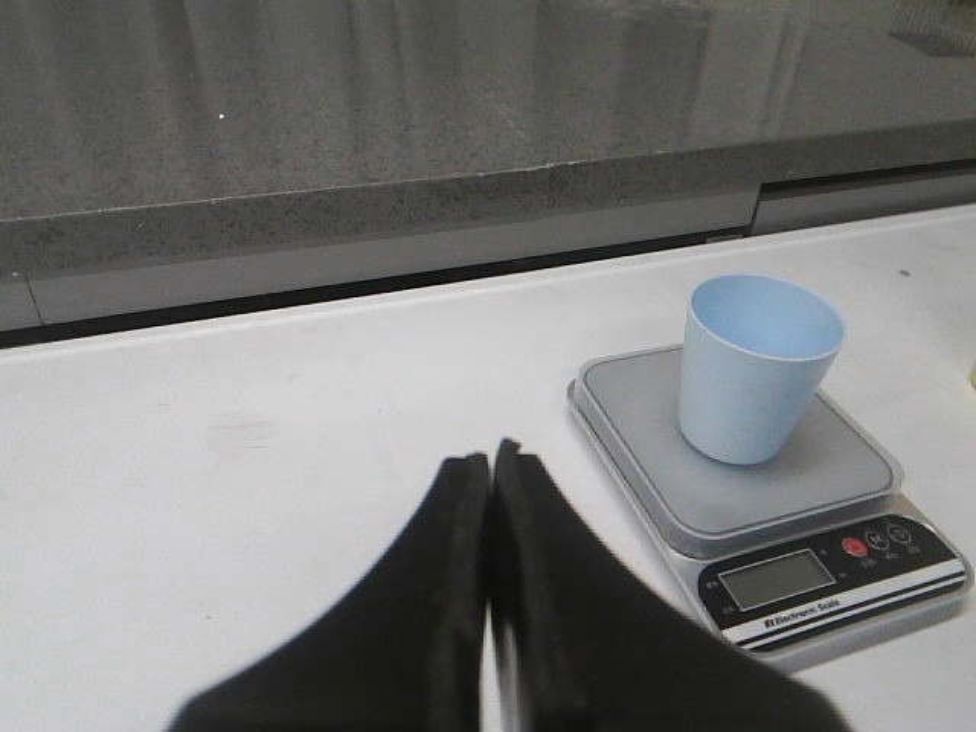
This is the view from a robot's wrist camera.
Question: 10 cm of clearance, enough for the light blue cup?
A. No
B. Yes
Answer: B

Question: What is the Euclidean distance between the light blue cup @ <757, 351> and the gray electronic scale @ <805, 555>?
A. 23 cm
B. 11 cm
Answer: B

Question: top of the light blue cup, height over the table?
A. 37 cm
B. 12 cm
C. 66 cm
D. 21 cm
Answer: B

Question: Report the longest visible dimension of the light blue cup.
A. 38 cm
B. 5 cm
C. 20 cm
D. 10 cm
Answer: D

